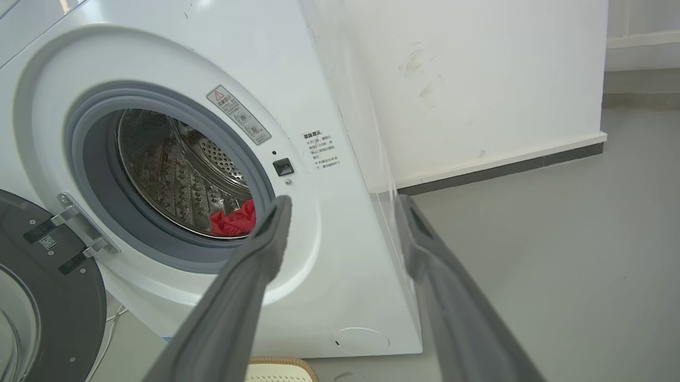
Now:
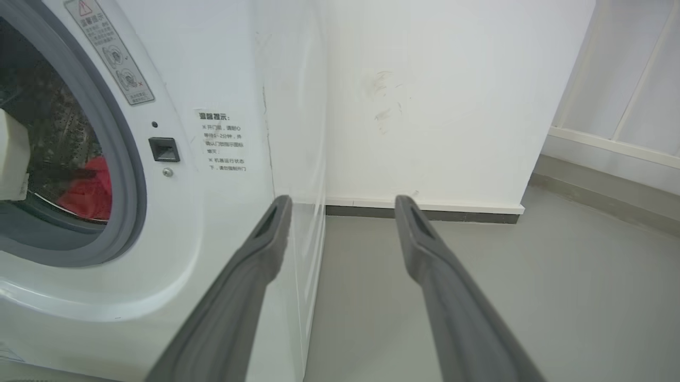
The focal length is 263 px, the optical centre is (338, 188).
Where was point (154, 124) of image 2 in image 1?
[273, 152]
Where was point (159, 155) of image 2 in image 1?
[281, 172]
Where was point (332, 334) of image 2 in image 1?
hidden
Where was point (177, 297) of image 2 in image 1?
[311, 272]
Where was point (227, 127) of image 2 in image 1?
[322, 138]
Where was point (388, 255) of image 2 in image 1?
[470, 218]
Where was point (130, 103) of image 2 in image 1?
[257, 143]
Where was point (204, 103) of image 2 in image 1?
[304, 127]
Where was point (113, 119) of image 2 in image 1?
[248, 157]
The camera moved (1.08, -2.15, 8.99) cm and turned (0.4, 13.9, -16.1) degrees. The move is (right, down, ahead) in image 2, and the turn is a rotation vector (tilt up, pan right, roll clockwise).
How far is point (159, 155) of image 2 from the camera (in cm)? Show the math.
Match in image 1: (281, 172)
Lens distortion: small
Corrected for the turn = (281, 172) rotated by (-0.4, -13.9, 16.1) degrees = (217, 147)
Disparity in x = 217 - 159 = 58 px
Pixels from centre = 217 - 338 = -121 px
Depth = (focal length * move right - pixels from centre * move ahead) / disparity = (263 * 1.08 - (-121) * 8.99) / 58 = (284.04 - (-1087.79)) / 58 = 1371.83 / 58 = 23.7 cm
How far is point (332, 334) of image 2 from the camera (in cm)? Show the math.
Match in image 1: hidden, so can't triangulate
Depth by eye ≈ 57.7 cm
